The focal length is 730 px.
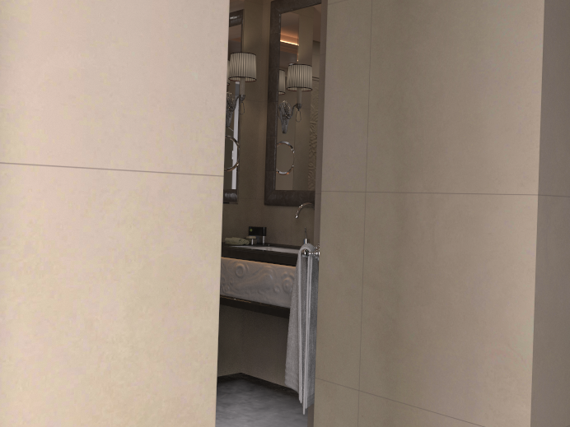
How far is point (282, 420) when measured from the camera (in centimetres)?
376

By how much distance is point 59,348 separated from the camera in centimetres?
103

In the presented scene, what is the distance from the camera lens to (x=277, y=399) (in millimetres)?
4157

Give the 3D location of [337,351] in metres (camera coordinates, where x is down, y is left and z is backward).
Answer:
(0.45, -0.17, -2.41)

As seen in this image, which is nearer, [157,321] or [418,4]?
[157,321]

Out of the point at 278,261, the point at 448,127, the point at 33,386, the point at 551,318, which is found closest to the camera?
the point at 33,386

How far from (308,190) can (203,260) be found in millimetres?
3240

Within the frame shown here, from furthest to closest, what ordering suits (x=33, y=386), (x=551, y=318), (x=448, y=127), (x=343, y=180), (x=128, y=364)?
(x=343, y=180) → (x=448, y=127) → (x=551, y=318) → (x=128, y=364) → (x=33, y=386)

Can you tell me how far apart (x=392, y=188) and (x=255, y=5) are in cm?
287

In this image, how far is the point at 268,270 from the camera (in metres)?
3.90

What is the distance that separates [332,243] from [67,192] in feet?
4.86

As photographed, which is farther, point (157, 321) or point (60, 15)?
point (157, 321)

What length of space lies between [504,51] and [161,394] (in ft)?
4.38

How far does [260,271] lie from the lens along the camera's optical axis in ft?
13.0

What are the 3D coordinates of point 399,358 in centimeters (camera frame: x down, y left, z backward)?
(44, -35, -221)

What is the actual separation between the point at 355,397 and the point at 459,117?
3.11 feet

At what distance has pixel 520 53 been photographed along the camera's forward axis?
191 centimetres

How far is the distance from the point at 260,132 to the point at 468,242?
2903 mm

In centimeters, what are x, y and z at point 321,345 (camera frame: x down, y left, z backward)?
(44, -12, -246)

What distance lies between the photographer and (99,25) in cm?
105

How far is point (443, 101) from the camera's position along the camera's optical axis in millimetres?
2098

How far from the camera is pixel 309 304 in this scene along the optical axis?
2.78 meters

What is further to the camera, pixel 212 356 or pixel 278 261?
pixel 278 261
